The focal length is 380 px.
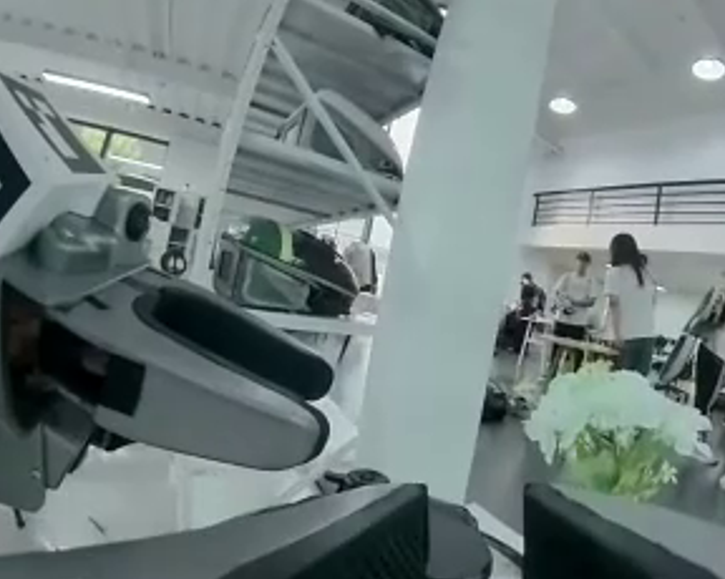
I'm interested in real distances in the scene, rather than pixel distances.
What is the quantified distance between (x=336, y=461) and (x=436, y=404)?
1.301ft

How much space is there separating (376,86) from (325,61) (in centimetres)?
22.2

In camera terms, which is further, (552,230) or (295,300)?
(552,230)

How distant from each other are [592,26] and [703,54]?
203.5 cm

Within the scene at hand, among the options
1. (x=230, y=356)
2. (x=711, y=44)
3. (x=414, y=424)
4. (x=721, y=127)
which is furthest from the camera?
(x=721, y=127)

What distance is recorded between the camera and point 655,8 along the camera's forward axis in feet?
12.76

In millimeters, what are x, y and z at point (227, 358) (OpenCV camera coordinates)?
(-70, 35, 199)

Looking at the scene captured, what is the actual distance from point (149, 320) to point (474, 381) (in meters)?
0.91

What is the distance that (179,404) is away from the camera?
0.387 feet

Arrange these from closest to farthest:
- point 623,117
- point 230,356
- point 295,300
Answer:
1. point 230,356
2. point 295,300
3. point 623,117

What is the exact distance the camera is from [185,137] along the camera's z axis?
5418 mm

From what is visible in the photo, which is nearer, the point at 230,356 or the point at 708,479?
the point at 230,356

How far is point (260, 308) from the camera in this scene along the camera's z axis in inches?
41.02

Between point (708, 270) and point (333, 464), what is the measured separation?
6.55m

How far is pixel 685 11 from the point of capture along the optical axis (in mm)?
3618

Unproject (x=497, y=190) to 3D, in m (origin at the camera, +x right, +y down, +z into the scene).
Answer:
(0.335, -0.260, 0.918)

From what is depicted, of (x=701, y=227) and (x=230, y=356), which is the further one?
(x=701, y=227)

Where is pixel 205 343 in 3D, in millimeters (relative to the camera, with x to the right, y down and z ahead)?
(-80, 27, 196)

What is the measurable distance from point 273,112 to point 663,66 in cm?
716.1

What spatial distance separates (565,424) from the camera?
0.29m

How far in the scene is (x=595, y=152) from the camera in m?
6.74

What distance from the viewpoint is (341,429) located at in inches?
55.18

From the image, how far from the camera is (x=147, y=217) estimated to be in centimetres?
17.8
